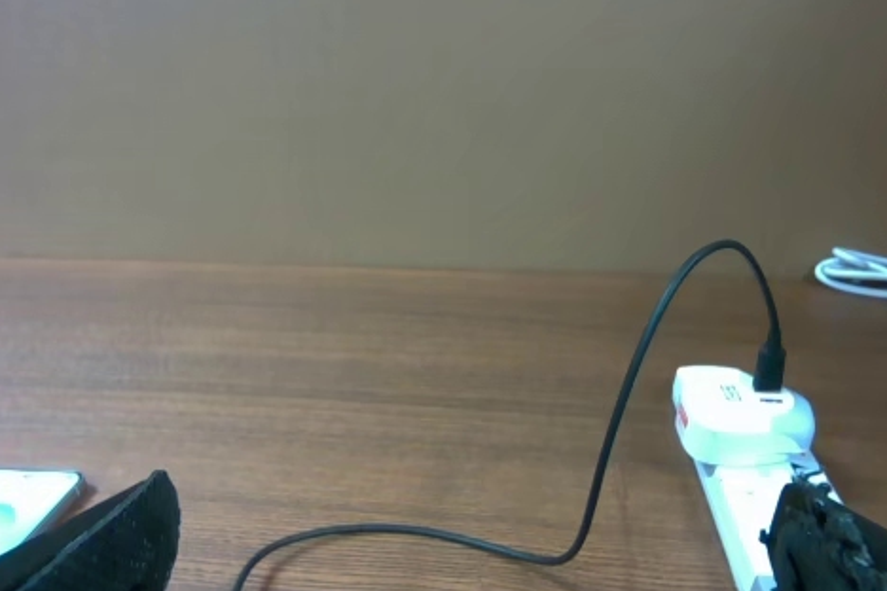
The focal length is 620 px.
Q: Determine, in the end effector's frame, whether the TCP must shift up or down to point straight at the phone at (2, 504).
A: down
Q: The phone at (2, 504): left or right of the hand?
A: left
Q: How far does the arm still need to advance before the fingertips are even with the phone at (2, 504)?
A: 178 mm
